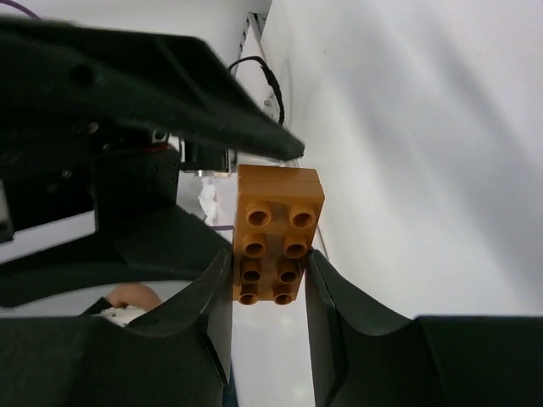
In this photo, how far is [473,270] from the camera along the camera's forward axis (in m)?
0.242

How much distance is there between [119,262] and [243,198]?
0.267 ft

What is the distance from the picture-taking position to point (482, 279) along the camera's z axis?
0.235 metres

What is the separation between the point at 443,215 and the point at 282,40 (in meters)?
0.418

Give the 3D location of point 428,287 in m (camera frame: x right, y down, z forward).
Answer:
(0.128, 0.068, 0.281)

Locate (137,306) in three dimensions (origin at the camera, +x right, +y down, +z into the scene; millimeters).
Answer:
(-462, 327, 1097)

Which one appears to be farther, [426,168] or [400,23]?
[400,23]

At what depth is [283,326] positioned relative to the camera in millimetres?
556

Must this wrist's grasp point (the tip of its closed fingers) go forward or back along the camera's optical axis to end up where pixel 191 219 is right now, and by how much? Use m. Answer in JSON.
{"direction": "forward", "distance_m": 0.052}

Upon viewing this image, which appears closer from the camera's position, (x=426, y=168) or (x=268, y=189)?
(x=268, y=189)

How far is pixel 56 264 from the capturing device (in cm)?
15.2

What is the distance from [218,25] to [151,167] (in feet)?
2.114

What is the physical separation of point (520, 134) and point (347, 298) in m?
0.194

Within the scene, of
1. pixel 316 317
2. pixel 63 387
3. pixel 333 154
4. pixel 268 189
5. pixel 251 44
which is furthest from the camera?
pixel 251 44

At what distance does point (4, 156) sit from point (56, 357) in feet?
0.447

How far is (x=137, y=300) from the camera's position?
3.630 feet

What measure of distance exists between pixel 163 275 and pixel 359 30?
329mm

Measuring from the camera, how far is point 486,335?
0.107 ft

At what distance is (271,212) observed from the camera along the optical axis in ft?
0.406

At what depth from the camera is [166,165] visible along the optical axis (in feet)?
0.636

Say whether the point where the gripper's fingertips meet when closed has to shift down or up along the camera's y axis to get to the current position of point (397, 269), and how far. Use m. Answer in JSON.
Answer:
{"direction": "down", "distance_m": 0.037}

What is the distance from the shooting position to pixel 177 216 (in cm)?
20.1

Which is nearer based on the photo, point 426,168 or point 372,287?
point 426,168

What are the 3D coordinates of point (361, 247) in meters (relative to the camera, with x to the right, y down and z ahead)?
(0.091, 0.043, 0.366)

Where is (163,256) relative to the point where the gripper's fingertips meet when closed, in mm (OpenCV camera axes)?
(-56, 3, 22)

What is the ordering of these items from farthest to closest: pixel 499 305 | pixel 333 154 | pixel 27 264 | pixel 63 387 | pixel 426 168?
pixel 333 154 > pixel 426 168 > pixel 499 305 > pixel 27 264 > pixel 63 387

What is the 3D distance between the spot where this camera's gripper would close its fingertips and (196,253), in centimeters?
4.9
